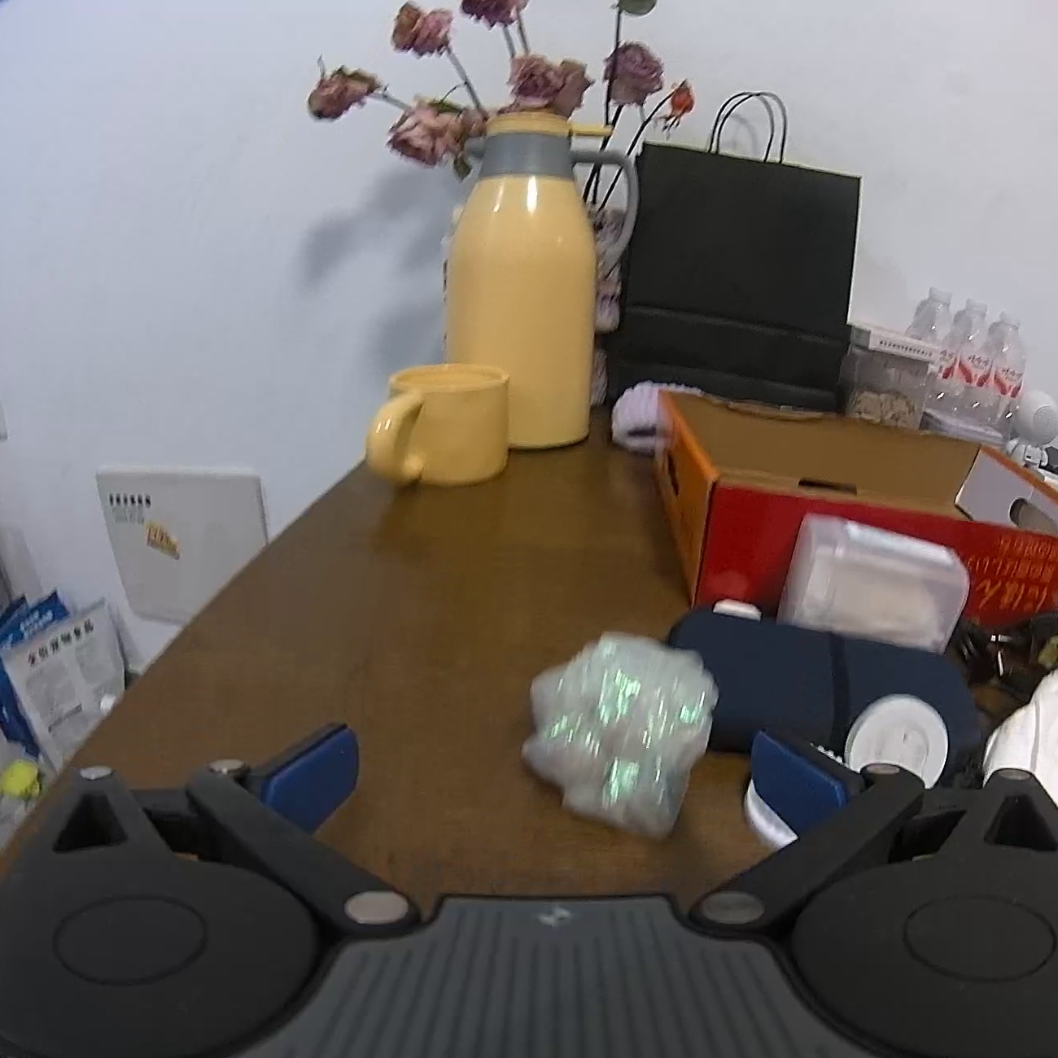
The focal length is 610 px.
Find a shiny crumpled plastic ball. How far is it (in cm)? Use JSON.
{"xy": [622, 732], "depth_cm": 16.9}
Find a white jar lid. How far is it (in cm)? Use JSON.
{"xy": [896, 737], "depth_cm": 18.7}
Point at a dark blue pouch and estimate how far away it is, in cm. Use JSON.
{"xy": [816, 676], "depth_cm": 21.8}
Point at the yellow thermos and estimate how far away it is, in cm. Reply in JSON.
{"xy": [522, 294], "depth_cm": 46.0}
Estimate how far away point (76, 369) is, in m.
0.807
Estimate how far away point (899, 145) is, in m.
0.530
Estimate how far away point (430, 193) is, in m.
0.650
